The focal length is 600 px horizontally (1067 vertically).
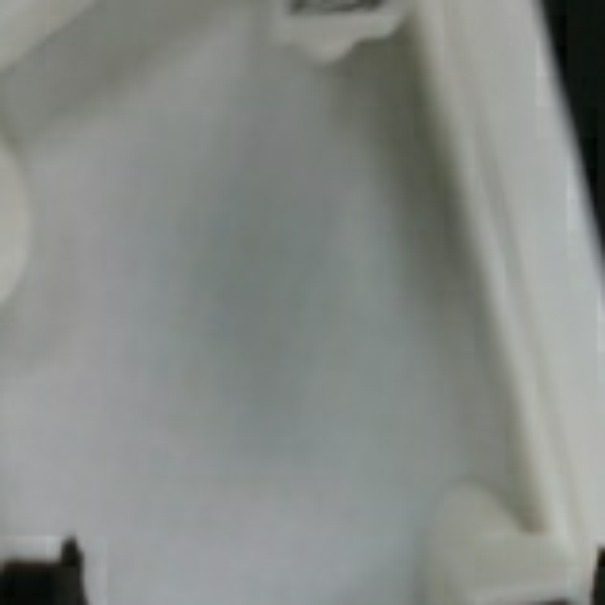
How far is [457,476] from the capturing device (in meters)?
0.188

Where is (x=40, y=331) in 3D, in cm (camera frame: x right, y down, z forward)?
(-8.0, 0.5, 18.4)

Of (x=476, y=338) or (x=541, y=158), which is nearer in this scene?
(x=541, y=158)

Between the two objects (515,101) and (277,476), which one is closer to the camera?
(515,101)

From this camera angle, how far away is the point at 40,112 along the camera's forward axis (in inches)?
7.07

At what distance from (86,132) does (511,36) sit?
121mm

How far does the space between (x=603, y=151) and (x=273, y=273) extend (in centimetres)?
10.2

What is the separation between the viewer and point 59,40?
0.585 feet

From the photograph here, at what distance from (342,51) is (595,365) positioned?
85 millimetres

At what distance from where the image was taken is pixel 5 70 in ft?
0.585

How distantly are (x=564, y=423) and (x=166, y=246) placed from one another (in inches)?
4.58

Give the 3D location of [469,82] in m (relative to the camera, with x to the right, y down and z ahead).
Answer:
(0.043, -0.032, 0.157)

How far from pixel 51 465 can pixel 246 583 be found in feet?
0.208

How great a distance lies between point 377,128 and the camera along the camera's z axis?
181mm

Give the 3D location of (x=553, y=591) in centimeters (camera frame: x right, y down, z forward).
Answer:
(5.9, 3.8, 14.3)

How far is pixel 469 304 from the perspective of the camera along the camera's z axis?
0.185 m

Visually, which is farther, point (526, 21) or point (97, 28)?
point (97, 28)

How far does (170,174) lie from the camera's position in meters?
0.182

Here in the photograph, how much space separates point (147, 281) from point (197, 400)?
2.5 centimetres

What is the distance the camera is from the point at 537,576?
14.9 cm

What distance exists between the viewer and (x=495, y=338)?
0.553ft
